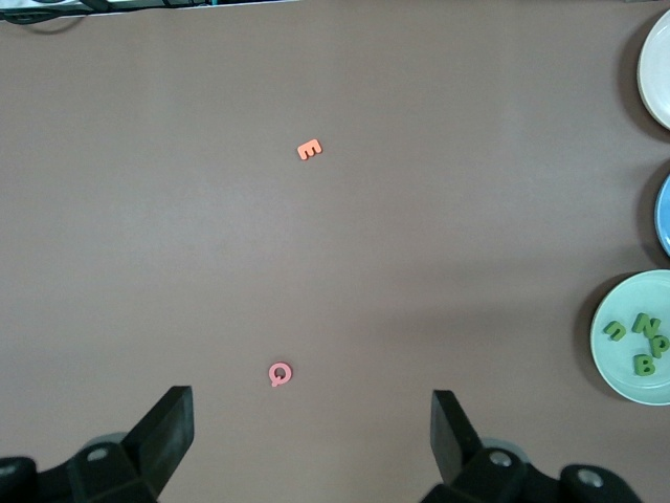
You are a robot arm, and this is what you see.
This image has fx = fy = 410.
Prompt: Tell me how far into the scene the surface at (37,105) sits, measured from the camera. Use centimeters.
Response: 60 cm

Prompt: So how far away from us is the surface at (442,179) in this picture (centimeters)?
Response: 60 cm

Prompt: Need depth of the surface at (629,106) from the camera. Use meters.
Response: 0.59 m

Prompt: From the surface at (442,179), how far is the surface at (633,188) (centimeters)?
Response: 29 cm

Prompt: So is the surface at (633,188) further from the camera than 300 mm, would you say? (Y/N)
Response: Y

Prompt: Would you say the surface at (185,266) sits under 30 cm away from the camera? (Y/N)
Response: N

